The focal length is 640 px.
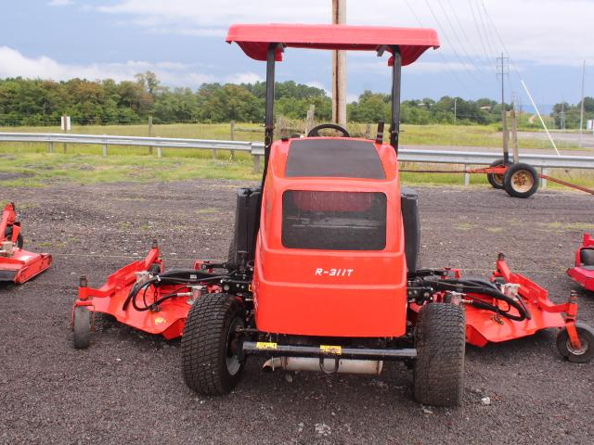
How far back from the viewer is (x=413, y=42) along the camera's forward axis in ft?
14.8

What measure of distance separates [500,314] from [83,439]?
3319 mm

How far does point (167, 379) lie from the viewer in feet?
14.9

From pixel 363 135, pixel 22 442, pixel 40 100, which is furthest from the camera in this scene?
pixel 40 100

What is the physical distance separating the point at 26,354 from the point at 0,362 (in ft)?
0.69

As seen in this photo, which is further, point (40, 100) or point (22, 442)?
point (40, 100)

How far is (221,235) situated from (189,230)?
55cm

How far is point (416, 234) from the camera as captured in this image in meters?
4.65

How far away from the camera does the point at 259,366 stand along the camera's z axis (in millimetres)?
4808

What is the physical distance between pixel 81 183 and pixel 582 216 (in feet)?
33.0

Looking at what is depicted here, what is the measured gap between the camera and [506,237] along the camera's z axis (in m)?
9.70

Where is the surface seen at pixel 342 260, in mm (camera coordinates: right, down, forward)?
(271, 227, 3856)

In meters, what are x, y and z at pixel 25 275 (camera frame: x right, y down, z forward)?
(-2.84, 0.56, 6.69)

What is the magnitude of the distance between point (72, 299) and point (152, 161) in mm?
11261

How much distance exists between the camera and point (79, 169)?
15711 mm

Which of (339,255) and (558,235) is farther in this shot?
(558,235)

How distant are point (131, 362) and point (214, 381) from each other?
991 mm

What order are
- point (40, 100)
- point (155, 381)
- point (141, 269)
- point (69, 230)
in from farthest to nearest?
point (40, 100)
point (69, 230)
point (141, 269)
point (155, 381)

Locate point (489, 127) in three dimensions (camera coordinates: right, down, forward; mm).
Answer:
(15532, -7673, 51585)

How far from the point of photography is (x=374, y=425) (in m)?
3.96

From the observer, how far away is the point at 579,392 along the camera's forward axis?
14.7 ft

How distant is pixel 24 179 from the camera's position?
1376 cm
